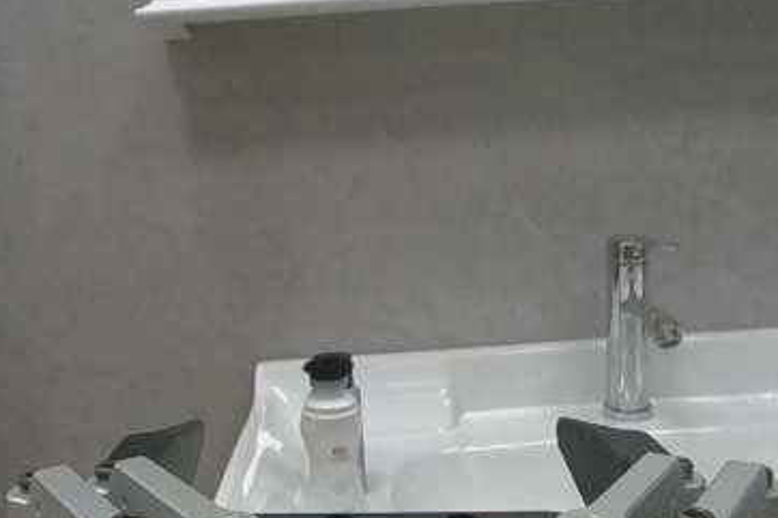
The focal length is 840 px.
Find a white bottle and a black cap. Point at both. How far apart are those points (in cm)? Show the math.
White bottle: pixel (332, 415), depth ≈ 56.7 cm
Black cap: pixel (327, 364), depth ≈ 57.3 cm
Gap in the image plane ≈ 3.4 cm
Depth gap = 57.3 - 56.7 = 0.6 cm
Distance = sqrt(gap in the image plane^2 + depth gap^2) = sqrt(3.4^2 + 0.6^2) = 3.5 cm
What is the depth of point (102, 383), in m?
0.947
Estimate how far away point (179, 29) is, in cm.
88.3
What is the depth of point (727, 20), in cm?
90.5
